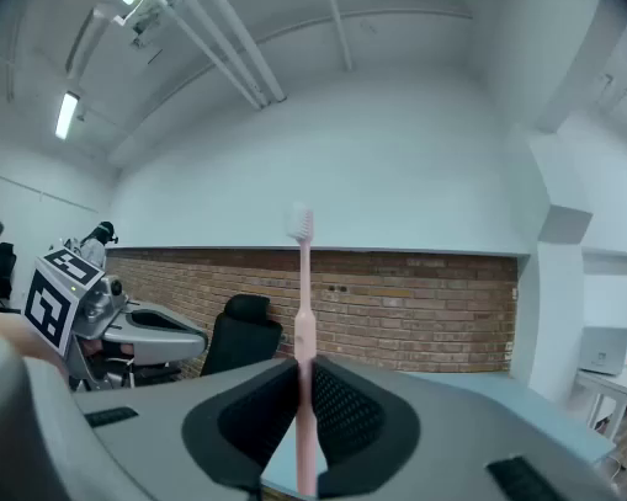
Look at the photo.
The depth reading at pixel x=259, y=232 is 1.131 m.
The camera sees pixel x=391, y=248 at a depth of 0.888 m.
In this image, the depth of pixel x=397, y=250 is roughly 0.900 m.
